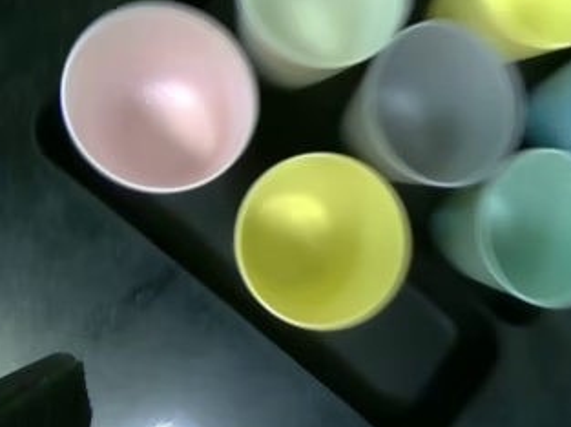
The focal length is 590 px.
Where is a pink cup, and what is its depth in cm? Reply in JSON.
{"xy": [157, 75], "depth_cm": 27.2}
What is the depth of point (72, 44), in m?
0.314
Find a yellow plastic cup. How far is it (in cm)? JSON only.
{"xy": [323, 229], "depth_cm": 30.0}
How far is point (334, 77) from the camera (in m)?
0.346
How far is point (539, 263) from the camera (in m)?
0.329
